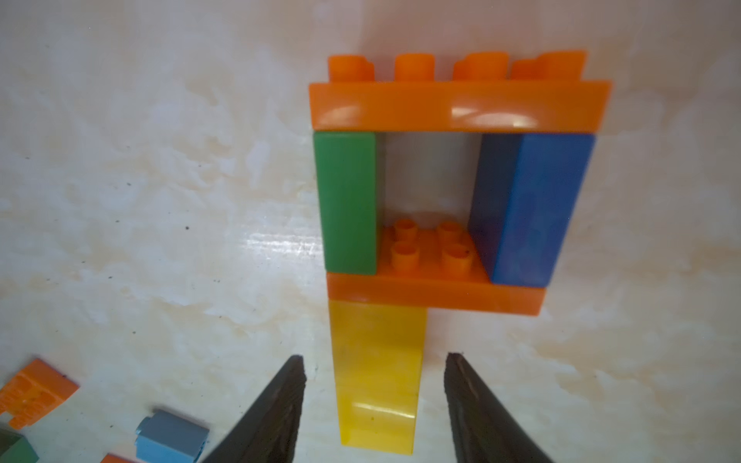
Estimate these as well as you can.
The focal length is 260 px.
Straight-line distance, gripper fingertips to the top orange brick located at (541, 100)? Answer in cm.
9.2
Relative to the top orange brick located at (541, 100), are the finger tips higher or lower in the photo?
Lower.
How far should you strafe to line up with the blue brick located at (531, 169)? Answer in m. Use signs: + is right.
+0.037
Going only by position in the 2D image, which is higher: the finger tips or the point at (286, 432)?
The finger tips.
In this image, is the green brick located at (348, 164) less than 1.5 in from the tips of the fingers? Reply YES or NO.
NO.
